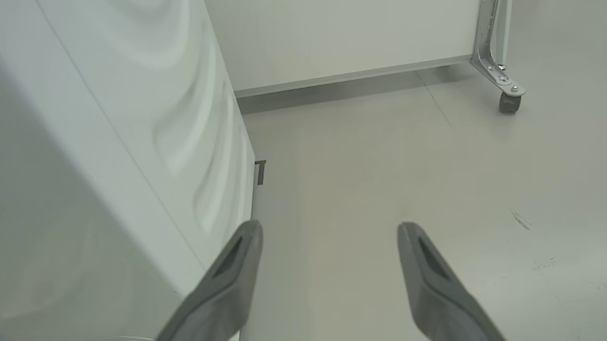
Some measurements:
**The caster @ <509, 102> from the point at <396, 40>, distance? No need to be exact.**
30 centimetres

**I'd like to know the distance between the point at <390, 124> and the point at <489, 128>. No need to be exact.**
22 centimetres

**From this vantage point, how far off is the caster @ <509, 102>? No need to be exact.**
81 centimetres

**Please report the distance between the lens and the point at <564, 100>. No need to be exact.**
84 centimetres

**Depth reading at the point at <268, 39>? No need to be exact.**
87 centimetres

